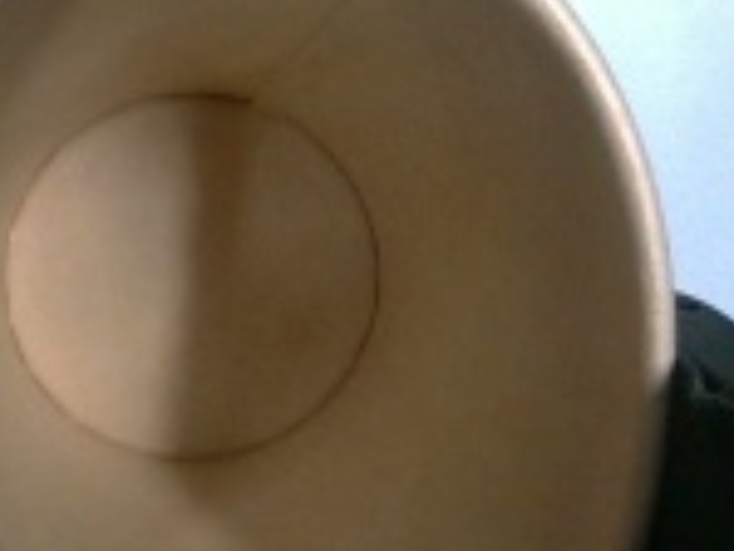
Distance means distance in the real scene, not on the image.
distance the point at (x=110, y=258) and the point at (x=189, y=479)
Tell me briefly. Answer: The distance is about 3.1 cm.
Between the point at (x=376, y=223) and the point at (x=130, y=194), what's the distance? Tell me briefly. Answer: It comes to 3.2 cm.
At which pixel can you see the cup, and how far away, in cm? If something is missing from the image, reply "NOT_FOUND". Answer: (x=224, y=381), 14.6 cm
